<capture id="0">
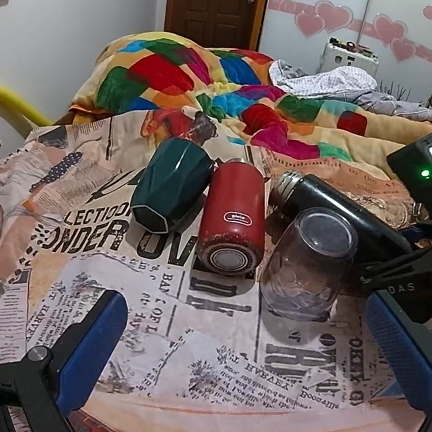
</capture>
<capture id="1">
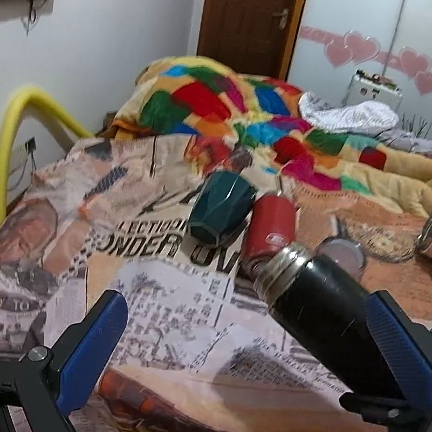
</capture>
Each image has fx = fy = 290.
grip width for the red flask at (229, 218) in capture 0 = 2.2 in.
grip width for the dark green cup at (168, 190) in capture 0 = 2.5 in.
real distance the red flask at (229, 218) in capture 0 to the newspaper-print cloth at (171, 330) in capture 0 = 4.2 in.
